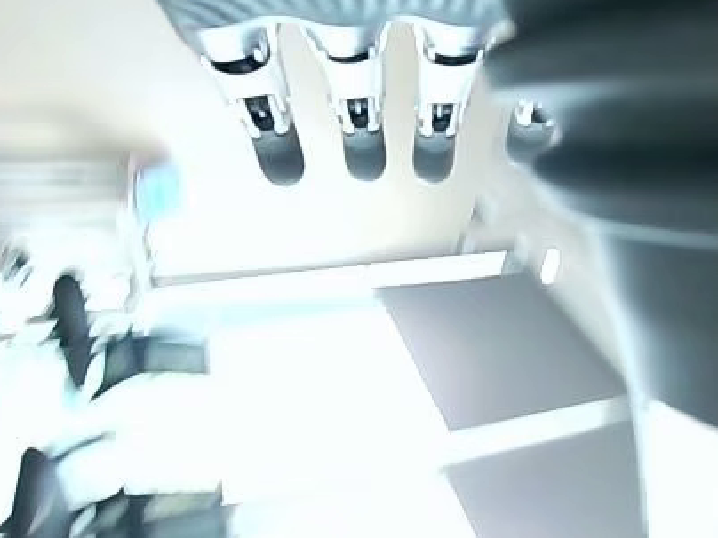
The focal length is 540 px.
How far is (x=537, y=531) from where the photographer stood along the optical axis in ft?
6.371

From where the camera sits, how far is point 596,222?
73 mm

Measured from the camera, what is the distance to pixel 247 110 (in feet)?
0.427

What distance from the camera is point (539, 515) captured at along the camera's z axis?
1.988m

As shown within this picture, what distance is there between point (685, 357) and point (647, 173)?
1.05 inches

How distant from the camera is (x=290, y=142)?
0.528ft

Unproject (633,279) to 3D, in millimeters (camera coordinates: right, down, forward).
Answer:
(38, 1, 74)

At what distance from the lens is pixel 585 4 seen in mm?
61

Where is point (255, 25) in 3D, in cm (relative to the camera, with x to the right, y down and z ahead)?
(-2.0, -4.6, 10.0)

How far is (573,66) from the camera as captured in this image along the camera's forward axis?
0.207 feet

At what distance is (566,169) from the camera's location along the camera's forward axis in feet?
0.234

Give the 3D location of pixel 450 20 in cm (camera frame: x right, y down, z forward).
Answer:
(1.7, -4.7, 9.7)

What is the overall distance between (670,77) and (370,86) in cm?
9.5

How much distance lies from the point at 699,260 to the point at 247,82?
0.312 ft

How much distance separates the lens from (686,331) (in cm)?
7.0

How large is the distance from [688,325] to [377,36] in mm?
88

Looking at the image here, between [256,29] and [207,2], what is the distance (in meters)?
0.014
